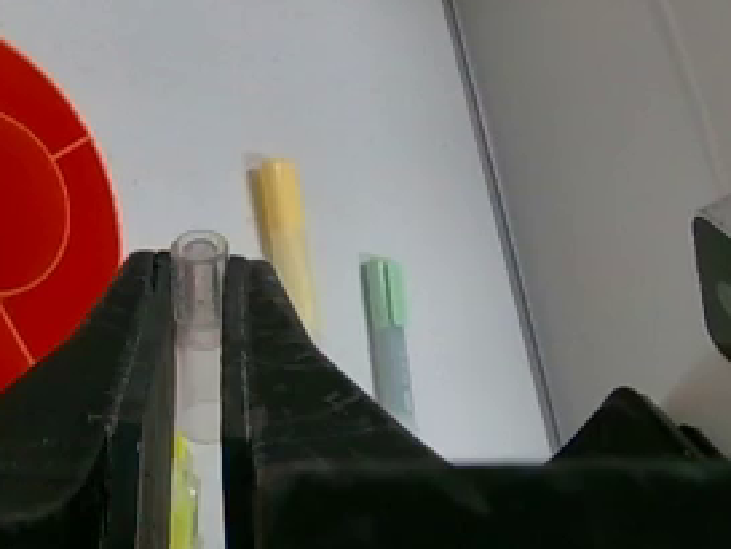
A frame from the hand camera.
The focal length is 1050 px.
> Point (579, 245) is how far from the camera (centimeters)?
Approximately 87.4 cm.
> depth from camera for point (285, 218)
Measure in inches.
Approximately 23.7 in.
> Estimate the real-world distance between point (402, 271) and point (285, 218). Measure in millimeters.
Approximately 131 mm.
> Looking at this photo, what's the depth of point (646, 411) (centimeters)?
Its depth is about 24.0 cm.
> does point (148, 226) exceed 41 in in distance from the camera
No
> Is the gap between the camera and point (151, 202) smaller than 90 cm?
Yes
